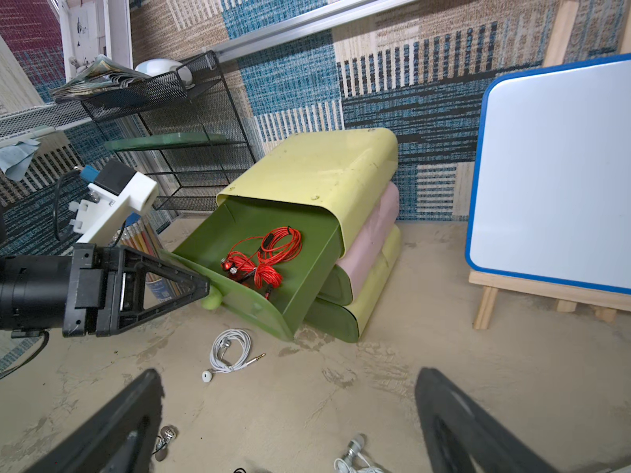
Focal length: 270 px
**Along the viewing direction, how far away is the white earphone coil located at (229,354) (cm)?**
about 43.2 cm

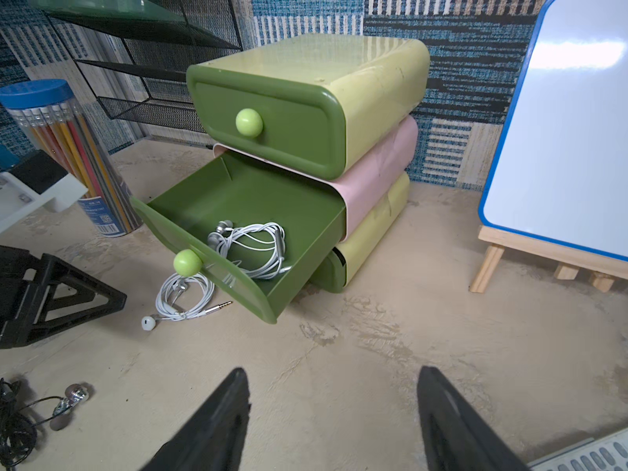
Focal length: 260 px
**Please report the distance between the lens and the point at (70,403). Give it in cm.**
about 27.6 cm

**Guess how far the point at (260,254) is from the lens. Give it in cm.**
about 29.4 cm

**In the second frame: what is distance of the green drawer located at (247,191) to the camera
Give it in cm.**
about 37.6 cm

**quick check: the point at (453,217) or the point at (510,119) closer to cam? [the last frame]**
the point at (510,119)

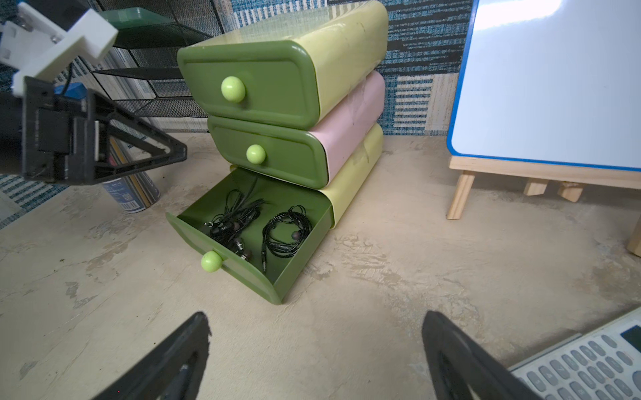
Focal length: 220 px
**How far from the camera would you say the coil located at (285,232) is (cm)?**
about 34.5 cm

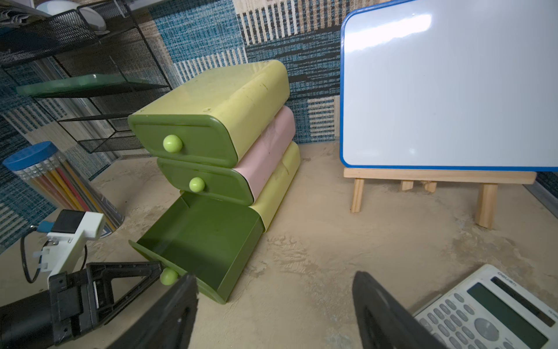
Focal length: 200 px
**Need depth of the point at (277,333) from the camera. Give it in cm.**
about 25.5 cm

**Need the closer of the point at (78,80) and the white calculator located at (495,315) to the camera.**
the white calculator located at (495,315)

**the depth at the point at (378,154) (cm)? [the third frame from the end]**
about 28.4 cm

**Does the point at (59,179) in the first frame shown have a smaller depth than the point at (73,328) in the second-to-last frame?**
no

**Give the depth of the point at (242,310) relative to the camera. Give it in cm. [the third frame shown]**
about 27.0 cm

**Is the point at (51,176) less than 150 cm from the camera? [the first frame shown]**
yes

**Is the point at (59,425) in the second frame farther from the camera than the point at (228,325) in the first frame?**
no

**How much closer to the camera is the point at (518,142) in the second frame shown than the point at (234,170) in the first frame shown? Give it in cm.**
47.1 cm

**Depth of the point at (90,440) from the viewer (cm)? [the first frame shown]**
about 5.9 cm

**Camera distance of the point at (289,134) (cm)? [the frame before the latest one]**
about 25.2 cm

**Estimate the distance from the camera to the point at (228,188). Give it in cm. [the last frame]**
about 31.0 cm

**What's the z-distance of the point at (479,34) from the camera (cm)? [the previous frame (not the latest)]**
about 24.3 cm

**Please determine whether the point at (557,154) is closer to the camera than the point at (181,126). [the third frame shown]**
yes

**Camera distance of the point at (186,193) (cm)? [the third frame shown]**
about 46.8 cm

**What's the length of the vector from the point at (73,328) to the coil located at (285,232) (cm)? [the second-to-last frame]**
about 28.6 cm

